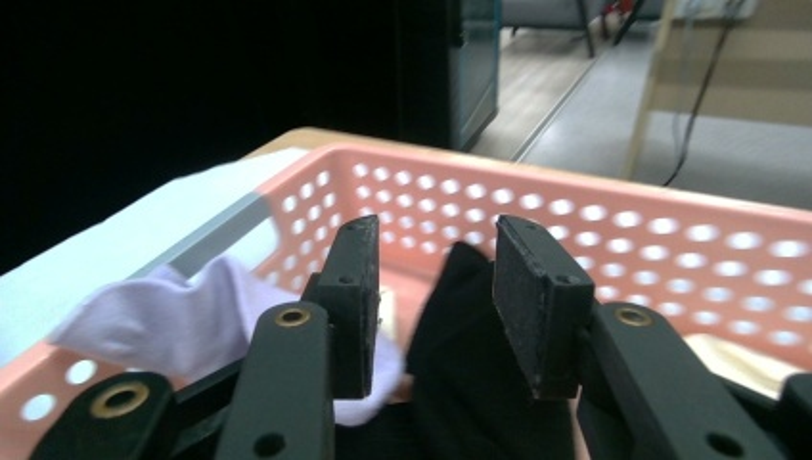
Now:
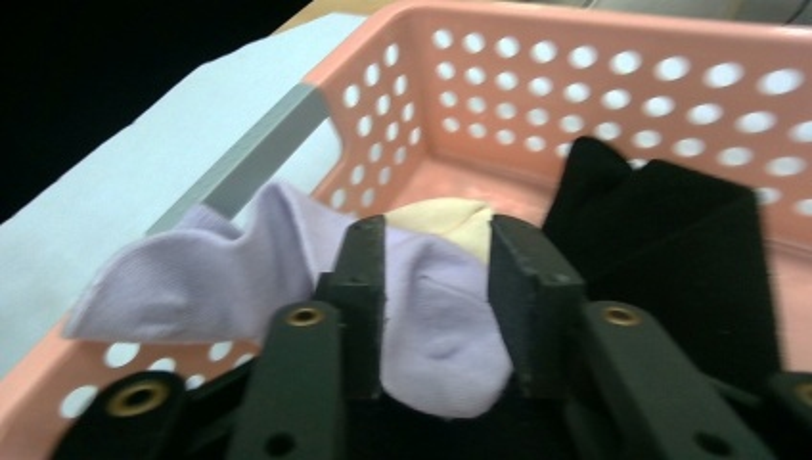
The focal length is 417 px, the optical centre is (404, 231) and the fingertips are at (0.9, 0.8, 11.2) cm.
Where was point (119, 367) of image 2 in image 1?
[78, 384]
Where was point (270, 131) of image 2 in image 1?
[225, 221]
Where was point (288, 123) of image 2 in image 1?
[239, 217]
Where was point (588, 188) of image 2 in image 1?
[458, 277]
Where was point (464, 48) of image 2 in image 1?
[375, 177]
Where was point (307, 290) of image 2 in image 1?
[238, 340]
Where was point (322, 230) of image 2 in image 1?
[257, 297]
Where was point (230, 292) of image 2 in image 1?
[176, 331]
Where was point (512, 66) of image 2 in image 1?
[407, 190]
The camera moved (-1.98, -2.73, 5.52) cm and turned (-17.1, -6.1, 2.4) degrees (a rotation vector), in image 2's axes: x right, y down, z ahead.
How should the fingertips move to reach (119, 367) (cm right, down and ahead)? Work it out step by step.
Same point in image 1: (78, 384)
Lens distortion: small
With the camera's turn undone = (78, 384) rotated by (17.1, 6.1, -2.4) degrees = (164, 258)
Disparity in y = 258 − 367 = -109 px
Pixels from centre = 258 − 231 = 27 px
Depth = (focal length × move down − pixels from centre × move ahead) / disparity = (417 × (-2.73) − 27 × 5.52) / (-109) = (-1138.41 − 149.04) / (-109) = -1287.45 / (-109) = 11.8 cm
Right of the camera = (x − centre x) × depth / focal length = (119 − 404) × 11.8 / 417 = -8.1 cm
Down from the camera = (y − centre y) × depth / focal length = (367 − 231) × 11.8 / 417 = 3.8 cm
From the fingertips = (right, down, depth) − fingertips = (-8.1, 3.8, 11.8) − (0.9, 0.8, 11.2) = (-9.0, 3.0, 0.6) cm
Would closing now pinch that exact spot? no
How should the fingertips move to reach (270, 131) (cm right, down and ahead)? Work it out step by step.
Same point in image 1: (225, 221)
Lens distortion: small
With the camera's turn undone = (225, 221) rotated by (17.1, 6.1, -2.4) degrees = (265, 102)
Disparity in y = 102 − 131 = -29 px
Pixels from centre = 102 − 231 = -129 px
Depth = (focal length × move down − pixels from centre × move ahead) / disparity = (417 × (-2.73) − (-129) × 5.52) / (-29) = (-1138.41 − (-712.08)) / (-29) = -426.33 / (-29) = 14.7 cm
Right of the camera = (x − centre x) × depth / focal length = (270 − 404) × 14.7 / 417 = -4.7 cm
Down from the camera = (y − centre y) × depth / focal length = (131 − 231) × 14.7 / 417 = -3.5 cm
From the fingertips = (right, down, depth) − fingertips = (-4.7, -3.5, 14.7) − (0.9, 0.8, 11.2) = (-5.6, -4.3, 3.5) cm
Would closing now pinch that exact spot? no
